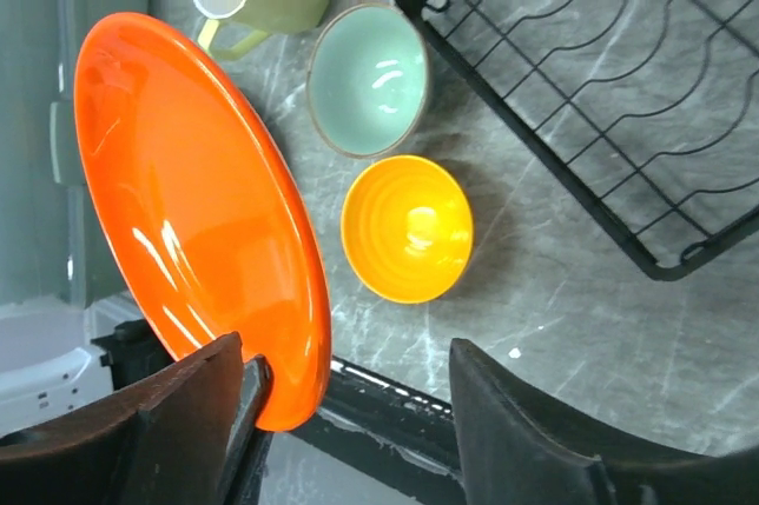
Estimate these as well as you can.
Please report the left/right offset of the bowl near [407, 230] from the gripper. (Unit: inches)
right by 1.8

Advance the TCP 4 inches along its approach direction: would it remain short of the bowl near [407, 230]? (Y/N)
Y

